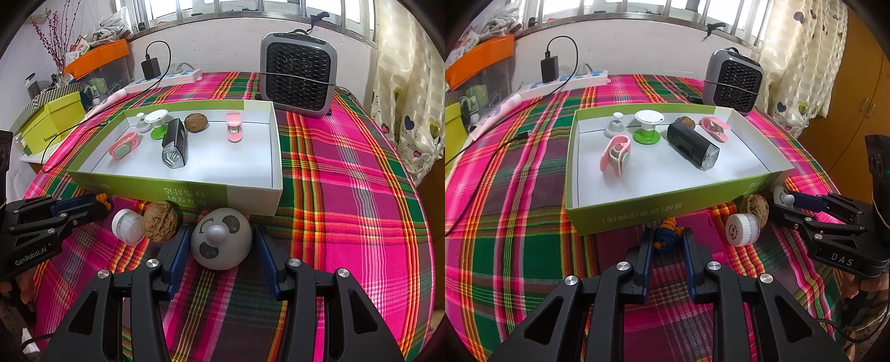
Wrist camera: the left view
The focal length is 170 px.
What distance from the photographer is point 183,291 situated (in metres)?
0.103

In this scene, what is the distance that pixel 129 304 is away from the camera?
0.310 ft

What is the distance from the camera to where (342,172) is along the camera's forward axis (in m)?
0.155

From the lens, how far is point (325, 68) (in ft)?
0.518

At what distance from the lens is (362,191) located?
13.7cm

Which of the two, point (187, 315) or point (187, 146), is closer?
point (187, 315)

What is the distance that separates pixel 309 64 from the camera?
0.165 meters

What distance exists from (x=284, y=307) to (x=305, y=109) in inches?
9.85

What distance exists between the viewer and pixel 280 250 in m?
0.087

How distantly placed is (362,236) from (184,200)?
16.0cm

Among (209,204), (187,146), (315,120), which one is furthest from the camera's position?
(315,120)

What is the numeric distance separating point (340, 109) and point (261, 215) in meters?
0.312

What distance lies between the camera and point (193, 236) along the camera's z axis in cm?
11.2

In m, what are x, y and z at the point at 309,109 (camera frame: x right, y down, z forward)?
(0.132, -0.117, 0.213)

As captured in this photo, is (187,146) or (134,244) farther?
(187,146)

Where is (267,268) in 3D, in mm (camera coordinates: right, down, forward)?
(25, 44, 84)

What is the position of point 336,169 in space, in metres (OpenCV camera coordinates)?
(0.128, -0.019, 0.159)

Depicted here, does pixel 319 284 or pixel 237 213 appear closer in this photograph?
pixel 319 284

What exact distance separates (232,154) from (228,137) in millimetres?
24

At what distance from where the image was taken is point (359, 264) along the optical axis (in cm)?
9.5

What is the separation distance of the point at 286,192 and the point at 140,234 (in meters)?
0.131

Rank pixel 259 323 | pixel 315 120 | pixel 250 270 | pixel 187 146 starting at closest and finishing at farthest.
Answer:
pixel 259 323 < pixel 250 270 < pixel 187 146 < pixel 315 120

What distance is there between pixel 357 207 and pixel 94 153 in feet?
1.076
